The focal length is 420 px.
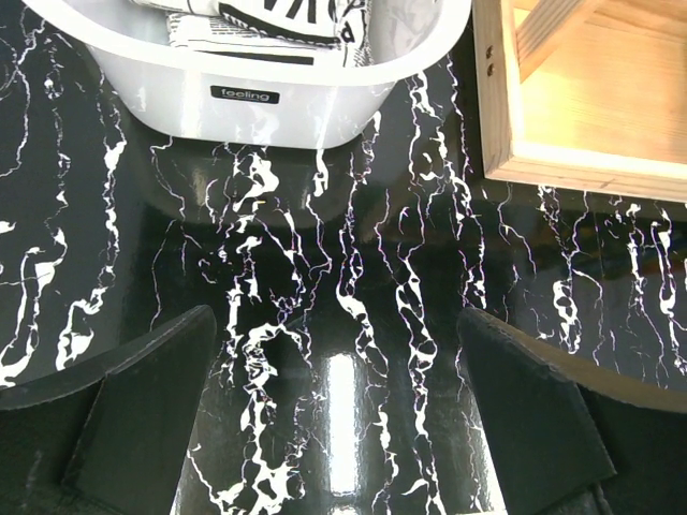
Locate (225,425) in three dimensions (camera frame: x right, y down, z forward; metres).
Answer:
(-0.093, 0.128, 0.326)

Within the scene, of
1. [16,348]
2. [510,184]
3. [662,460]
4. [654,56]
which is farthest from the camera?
[654,56]

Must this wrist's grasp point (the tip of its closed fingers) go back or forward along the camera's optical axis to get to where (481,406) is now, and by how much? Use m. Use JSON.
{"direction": "back", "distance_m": 0.023}

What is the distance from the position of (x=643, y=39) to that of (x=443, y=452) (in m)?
0.55

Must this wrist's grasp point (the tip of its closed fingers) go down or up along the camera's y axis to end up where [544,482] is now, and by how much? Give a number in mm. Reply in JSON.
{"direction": "down", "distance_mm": 28}

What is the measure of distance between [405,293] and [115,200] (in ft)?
0.86

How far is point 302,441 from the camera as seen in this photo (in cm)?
33.5

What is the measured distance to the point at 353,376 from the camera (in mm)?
356

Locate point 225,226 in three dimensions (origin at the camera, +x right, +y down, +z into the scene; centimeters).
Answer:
(-10.3, -3.0, 36.1)

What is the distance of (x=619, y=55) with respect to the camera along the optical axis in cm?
50.3

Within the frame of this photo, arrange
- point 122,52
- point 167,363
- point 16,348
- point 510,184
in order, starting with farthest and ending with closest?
point 510,184 → point 16,348 → point 122,52 → point 167,363

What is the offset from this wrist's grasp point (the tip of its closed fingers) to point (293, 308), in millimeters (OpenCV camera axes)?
(-42, 21, 208)

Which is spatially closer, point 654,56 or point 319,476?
point 319,476

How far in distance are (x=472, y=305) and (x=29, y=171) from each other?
398 millimetres

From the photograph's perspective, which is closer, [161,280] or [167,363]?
[167,363]

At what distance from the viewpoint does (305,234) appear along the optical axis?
1.228 ft

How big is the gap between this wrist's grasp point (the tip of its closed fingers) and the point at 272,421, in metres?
0.22

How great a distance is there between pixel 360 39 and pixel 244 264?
242mm

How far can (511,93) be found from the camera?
15.51 inches

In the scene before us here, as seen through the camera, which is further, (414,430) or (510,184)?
(510,184)

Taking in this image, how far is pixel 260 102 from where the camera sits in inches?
11.50

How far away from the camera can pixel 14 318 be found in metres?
0.31

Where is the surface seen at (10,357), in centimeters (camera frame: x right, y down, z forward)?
(-24.7, 7.1, 30.5)

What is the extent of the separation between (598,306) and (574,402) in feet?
1.34

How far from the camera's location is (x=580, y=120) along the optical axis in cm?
46.6

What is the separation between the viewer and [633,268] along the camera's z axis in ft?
1.46

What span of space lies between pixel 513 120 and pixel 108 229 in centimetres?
36.9
